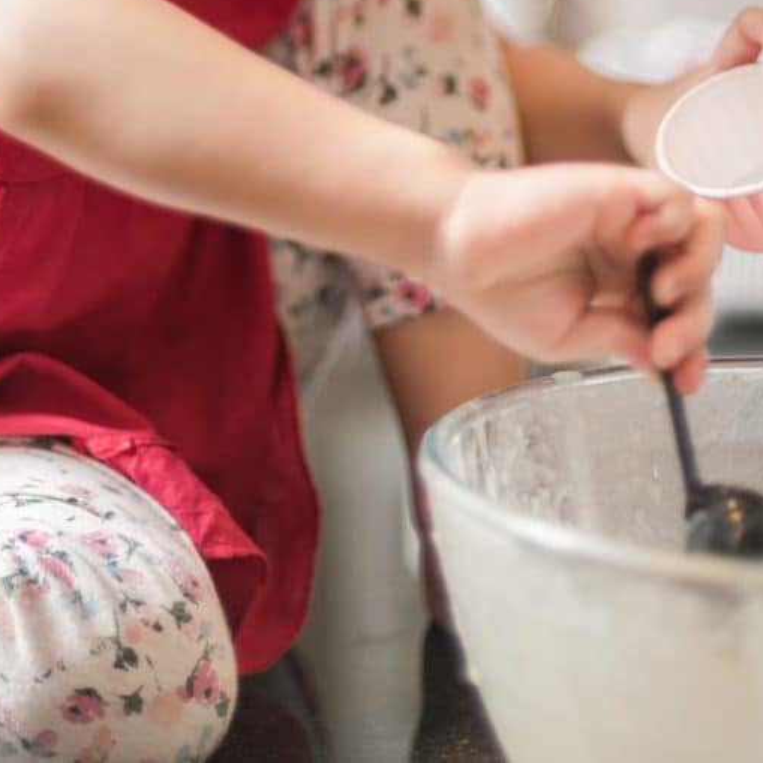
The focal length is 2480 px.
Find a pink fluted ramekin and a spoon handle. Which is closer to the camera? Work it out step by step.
Pink fluted ramekin: at (759, 152), depth ≈ 97.9 cm
Spoon handle: at (673, 393), depth ≈ 78.2 cm
Comparison: 78.2 < 97.9
Closer to the camera: spoon handle
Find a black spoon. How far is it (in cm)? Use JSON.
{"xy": [718, 502], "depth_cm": 80.6}
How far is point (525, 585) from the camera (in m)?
0.714
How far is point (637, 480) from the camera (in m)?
0.853
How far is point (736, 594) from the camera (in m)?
0.673
